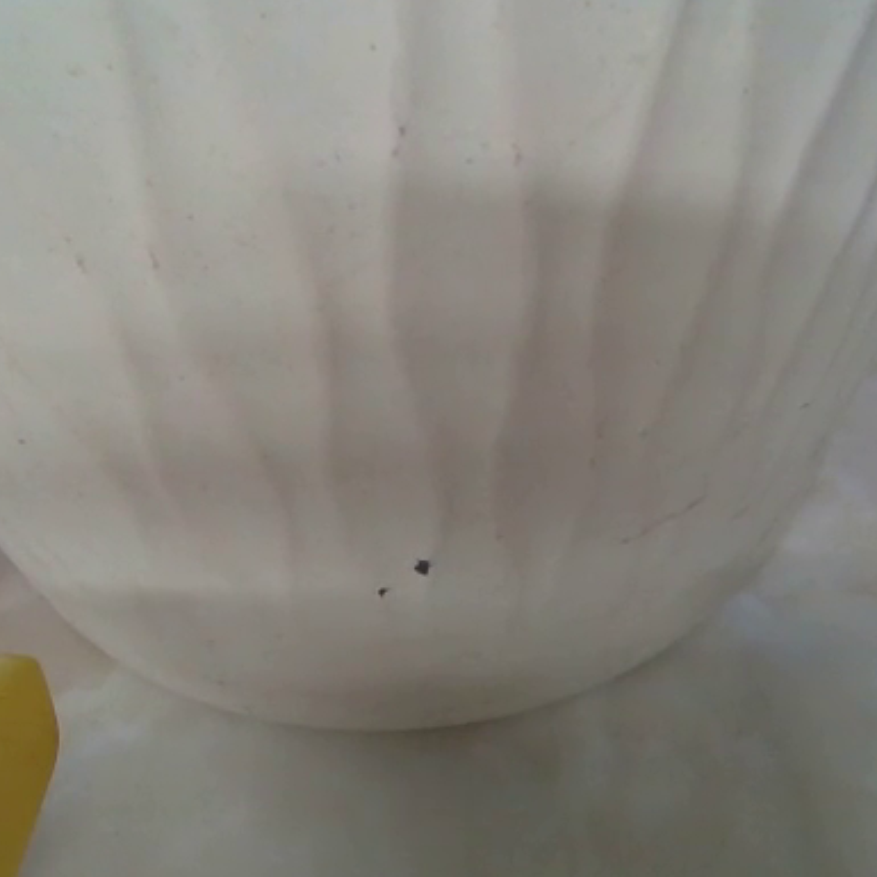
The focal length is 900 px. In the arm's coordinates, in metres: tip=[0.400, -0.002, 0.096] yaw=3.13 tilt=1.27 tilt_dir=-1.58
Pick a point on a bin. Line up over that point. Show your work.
Bin: at (447, 217)
Where the gripper would land: below the image
Error right in the image ≈ -0.003 m
Error up in the image ≈ 0.022 m
Image right, in the arm's axes = (cos(yaw), sin(yaw)) = (cos(3.13), sin(3.13)) = (-1.000, 0.012)
Image up, in the arm's axes = (-sin(yaw), cos(yaw)) = (-0.012, -1.000)
Move = error right · image right + error up · image up = -0.003 · (-1.000, 0.012) + 0.022 · (-0.012, -1.000) = (0.003, -0.022) m
New position = tip + move = (0.400, -0.002) + (0.003, -0.022) = (0.403, -0.024) m
Length of the move = √(0.003² + (-0.022)²) = 0.022 m
Already lined up (within 0.02 m)? 0.022 ≥ 0.02, so no
